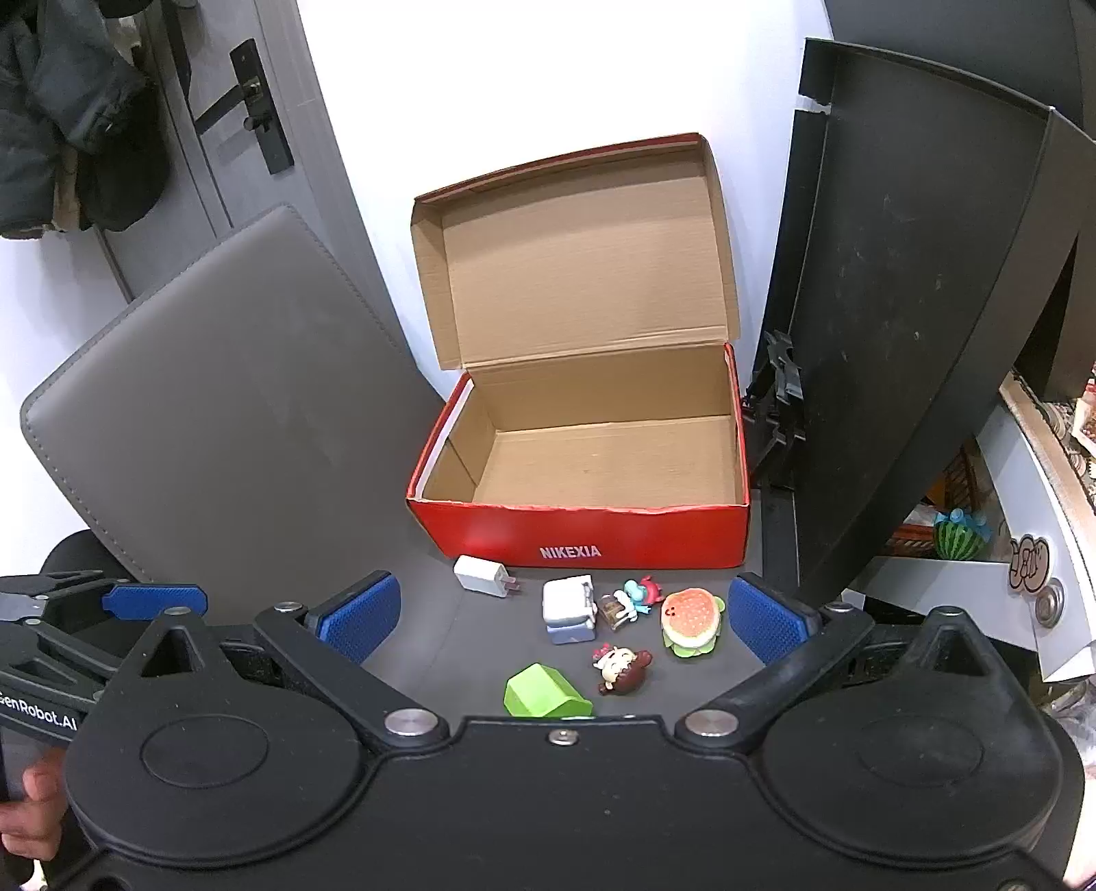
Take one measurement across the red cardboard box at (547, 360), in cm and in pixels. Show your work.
Actual span ≈ 32.8 cm
Edge pixels: (443, 367), (731, 349)
Span in the image = √((731 − 443)² + (367 − 349)²) = 289 px
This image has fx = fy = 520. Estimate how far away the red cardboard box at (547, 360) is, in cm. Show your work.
Distance = focal length × actual span ÷ span in the image = 520 × 32.8 ÷ 289 = 59.0 cm
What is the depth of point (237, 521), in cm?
37.0
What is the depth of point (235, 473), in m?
0.38
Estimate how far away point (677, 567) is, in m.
0.47
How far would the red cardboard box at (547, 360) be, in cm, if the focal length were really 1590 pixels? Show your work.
Distance = focal length × actual span ÷ span in the image = 1590 × 32.8 ÷ 289 = 180.5 cm
